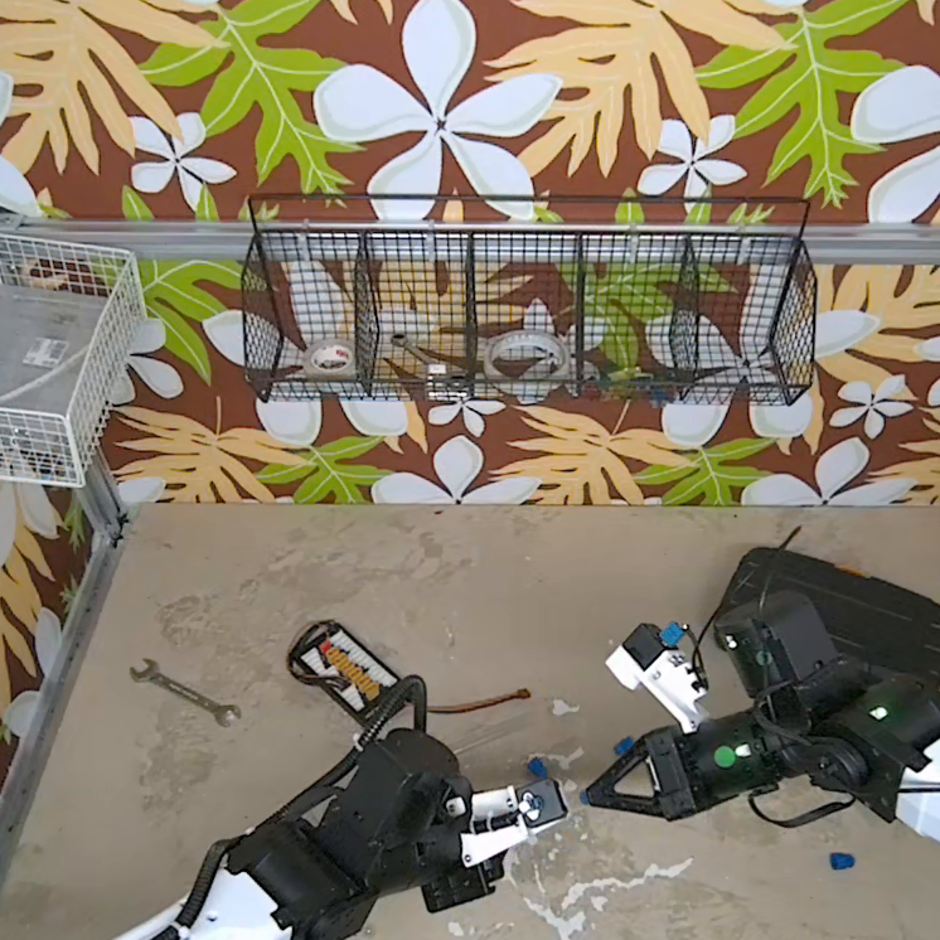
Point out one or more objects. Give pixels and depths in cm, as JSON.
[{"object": "silver open-end wrench", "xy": [226, 713], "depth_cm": 102.9}, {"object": "black battery charging board", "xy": [325, 652], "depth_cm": 106.2}]
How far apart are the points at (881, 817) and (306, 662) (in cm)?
67.4
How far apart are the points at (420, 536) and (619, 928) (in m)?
0.561
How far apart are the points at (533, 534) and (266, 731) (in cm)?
42.7
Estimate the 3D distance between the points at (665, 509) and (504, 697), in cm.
38.6
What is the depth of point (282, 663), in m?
1.074
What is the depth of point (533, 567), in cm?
118.1
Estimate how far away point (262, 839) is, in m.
0.610
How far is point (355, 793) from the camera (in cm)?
61.9
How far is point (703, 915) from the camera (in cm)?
89.6
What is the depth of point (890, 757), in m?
0.544
